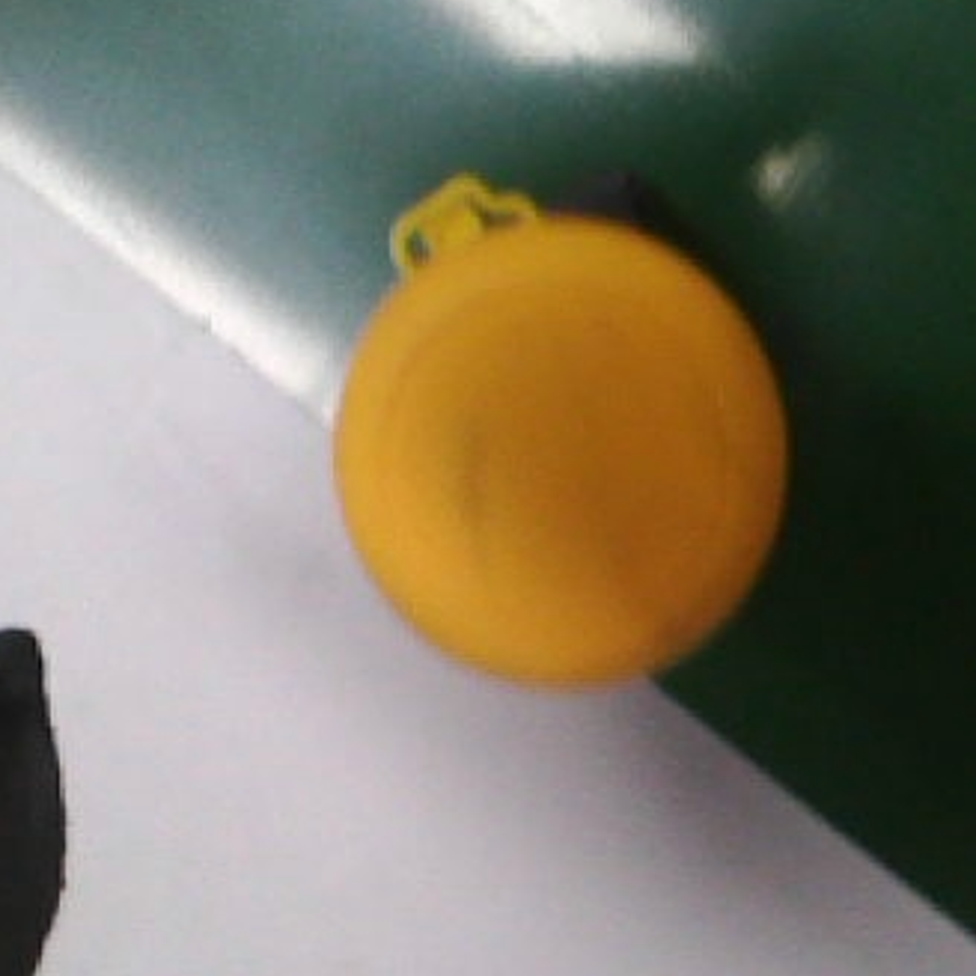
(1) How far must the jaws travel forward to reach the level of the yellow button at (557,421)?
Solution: Roughly 0.5cm.
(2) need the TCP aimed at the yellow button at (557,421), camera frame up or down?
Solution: Looks like up.
